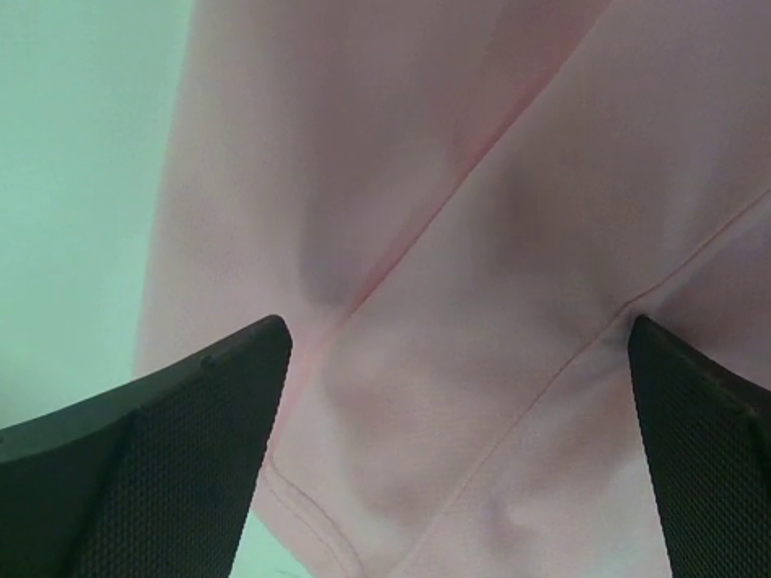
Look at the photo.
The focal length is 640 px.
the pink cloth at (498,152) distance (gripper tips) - 4.3 cm
